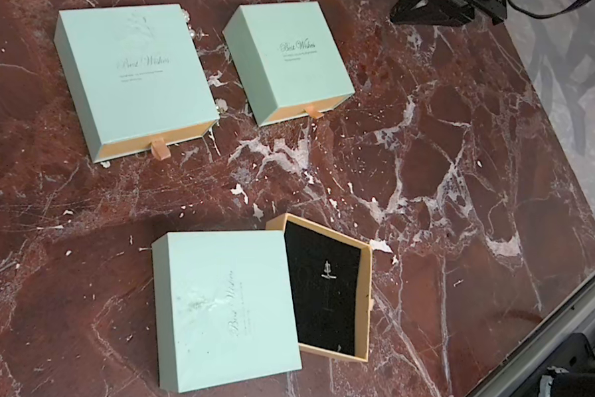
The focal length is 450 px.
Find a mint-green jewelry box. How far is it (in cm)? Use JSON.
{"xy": [221, 273], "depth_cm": 30.2}
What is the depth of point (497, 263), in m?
0.497
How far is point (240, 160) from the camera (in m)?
0.378
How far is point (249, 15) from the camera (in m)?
0.378
